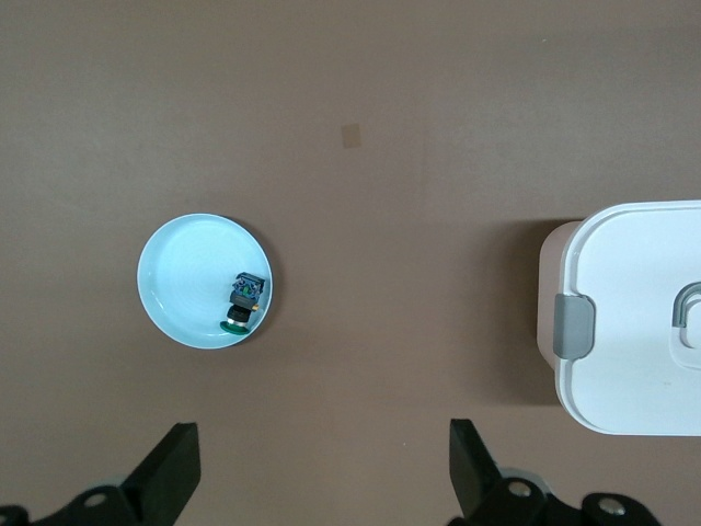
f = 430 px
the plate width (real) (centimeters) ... 18.5
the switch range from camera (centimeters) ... 55.6
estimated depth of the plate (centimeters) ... 58.6
